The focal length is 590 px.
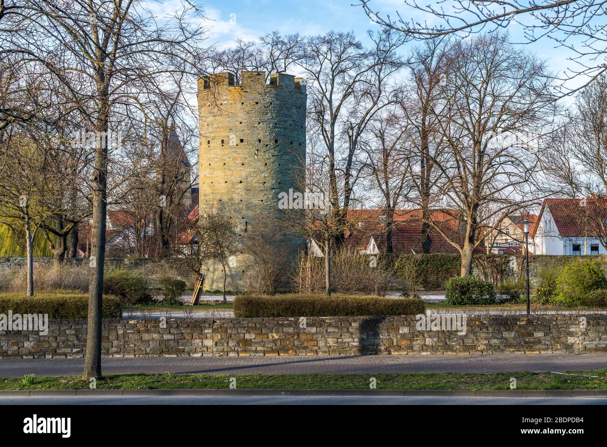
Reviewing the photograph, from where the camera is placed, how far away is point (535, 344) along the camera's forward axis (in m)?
13.8

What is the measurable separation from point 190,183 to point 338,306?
31.0 m

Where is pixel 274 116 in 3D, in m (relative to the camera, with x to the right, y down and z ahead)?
(-1.48, -5.45, 29.69)

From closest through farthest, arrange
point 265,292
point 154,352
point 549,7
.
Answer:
point 549,7 → point 154,352 → point 265,292

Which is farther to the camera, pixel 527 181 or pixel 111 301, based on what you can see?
pixel 527 181

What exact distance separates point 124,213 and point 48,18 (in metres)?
42.1

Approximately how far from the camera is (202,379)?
33.6 feet

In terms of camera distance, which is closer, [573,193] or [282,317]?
[282,317]

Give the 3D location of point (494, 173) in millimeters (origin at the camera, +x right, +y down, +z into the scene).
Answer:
(8630, -2261, 26484)

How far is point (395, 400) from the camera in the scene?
8.93 m

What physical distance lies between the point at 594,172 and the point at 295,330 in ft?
76.4

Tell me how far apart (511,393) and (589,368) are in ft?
11.3

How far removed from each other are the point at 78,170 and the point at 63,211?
12.1m

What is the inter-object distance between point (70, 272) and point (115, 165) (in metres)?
12.8

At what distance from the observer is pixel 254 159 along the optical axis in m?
29.7

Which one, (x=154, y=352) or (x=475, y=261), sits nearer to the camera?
(x=154, y=352)

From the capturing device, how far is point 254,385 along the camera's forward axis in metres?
9.76

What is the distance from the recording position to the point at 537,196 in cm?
2606

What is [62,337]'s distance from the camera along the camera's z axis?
13.4 meters

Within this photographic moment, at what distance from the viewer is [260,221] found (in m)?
29.3

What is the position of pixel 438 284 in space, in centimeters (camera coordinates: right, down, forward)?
(774, 347, 3350)

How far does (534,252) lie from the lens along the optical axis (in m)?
44.8

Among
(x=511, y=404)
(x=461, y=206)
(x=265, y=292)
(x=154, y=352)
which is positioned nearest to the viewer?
(x=511, y=404)
